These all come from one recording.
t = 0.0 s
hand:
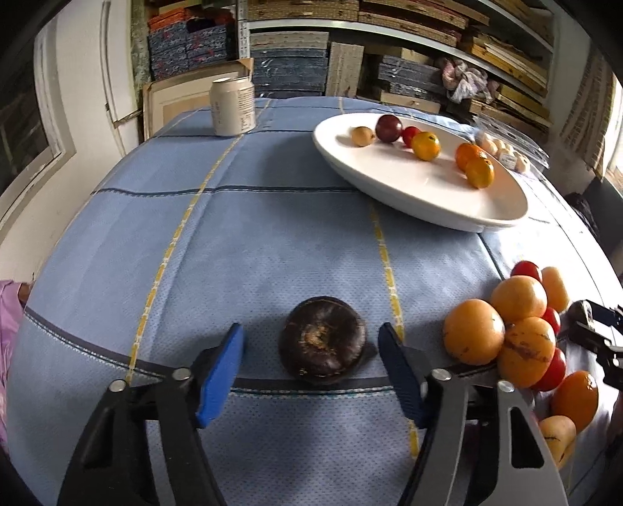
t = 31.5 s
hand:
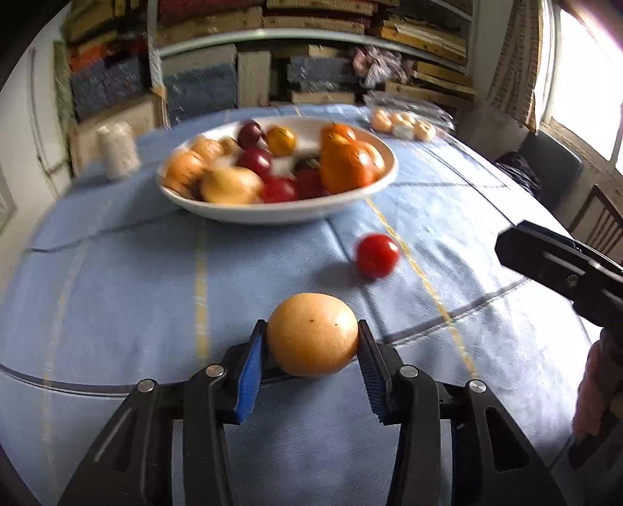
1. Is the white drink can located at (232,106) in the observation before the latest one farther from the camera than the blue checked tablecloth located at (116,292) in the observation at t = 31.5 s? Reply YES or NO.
YES
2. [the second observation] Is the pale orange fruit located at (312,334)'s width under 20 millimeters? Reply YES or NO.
NO
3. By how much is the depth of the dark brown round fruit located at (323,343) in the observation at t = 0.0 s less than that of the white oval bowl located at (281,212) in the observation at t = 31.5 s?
58 millimeters
